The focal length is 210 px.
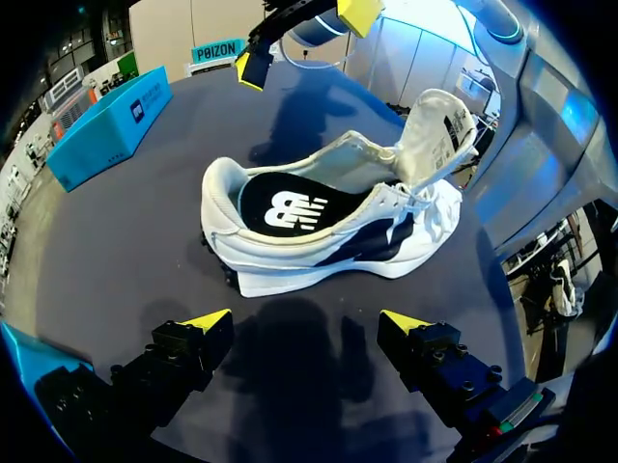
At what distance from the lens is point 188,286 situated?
0.19 meters

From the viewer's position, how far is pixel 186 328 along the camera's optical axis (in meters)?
0.07

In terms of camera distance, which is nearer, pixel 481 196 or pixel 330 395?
pixel 330 395

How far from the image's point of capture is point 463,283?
8.23 inches

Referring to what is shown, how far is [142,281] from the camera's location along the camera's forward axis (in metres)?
0.18

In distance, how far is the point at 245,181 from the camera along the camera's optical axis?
139 millimetres

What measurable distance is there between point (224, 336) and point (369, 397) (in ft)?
0.52

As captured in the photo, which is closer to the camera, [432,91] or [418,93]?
[432,91]

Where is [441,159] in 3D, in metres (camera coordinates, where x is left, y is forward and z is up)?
(-0.085, 0.102, 0.049)

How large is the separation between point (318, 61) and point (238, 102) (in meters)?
0.64

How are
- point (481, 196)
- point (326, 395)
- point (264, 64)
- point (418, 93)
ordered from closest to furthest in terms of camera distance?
point (264, 64) < point (326, 395) < point (481, 196) < point (418, 93)

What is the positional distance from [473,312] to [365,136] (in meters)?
0.35

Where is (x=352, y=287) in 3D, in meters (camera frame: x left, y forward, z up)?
(-0.047, 0.202, -0.053)

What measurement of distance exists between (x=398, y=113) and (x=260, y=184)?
2.65 meters

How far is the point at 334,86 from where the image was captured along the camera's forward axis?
495 millimetres

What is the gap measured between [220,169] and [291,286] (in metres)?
0.12

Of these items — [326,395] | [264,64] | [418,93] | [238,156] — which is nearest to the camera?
[264,64]

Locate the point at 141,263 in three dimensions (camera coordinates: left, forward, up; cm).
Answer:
(20.8, 19.2, -3.5)

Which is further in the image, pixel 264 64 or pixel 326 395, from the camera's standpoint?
pixel 326 395

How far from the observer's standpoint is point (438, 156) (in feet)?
0.35

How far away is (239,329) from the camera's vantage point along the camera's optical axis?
0.17 metres

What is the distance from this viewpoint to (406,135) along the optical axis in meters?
0.14

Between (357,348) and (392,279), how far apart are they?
0.278 ft
